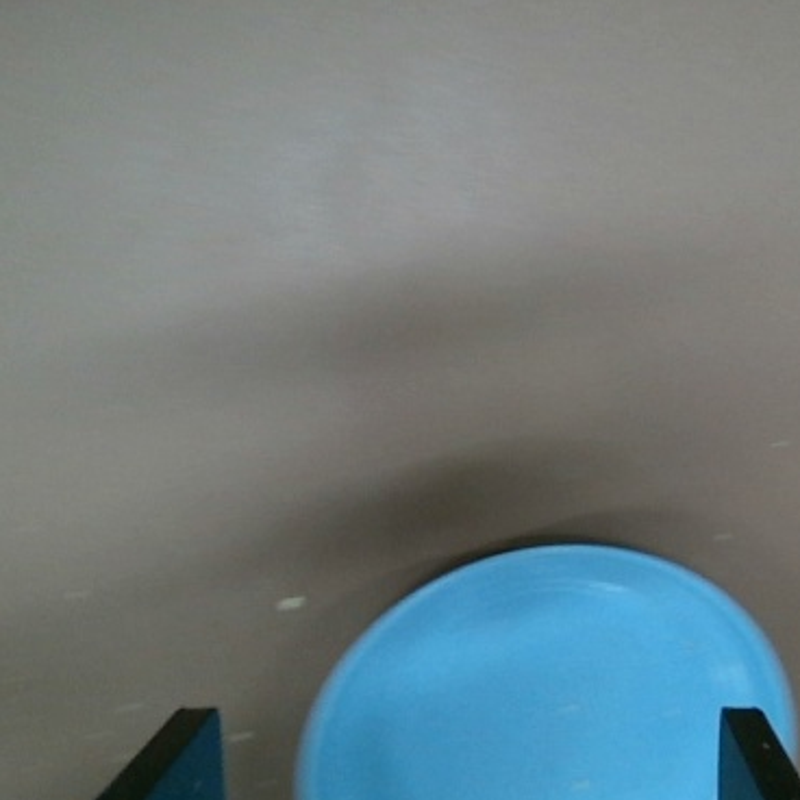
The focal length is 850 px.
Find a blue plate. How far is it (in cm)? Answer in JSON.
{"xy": [507, 761], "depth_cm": 35.5}
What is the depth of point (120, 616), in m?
0.324
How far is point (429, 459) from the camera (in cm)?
33.1
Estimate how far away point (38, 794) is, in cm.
33.3
